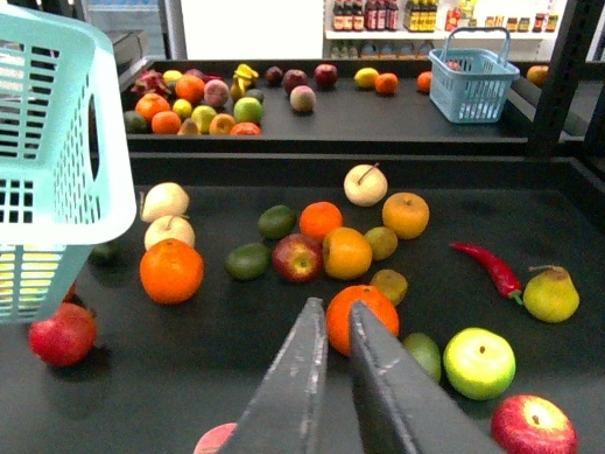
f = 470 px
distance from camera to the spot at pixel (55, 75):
48 centimetres
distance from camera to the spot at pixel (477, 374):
56 centimetres
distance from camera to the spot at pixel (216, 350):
64 centimetres
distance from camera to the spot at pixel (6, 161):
54 centimetres
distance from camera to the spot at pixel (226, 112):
147 centimetres
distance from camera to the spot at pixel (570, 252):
83 centimetres
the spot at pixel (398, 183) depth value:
104 centimetres
